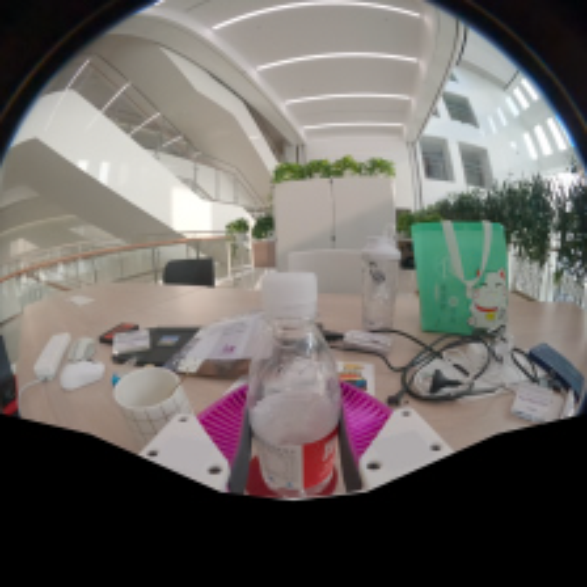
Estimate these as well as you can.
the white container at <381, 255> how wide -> 0.069 meters
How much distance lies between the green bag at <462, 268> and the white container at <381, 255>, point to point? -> 0.189 meters
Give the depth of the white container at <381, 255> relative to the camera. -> 0.414 meters
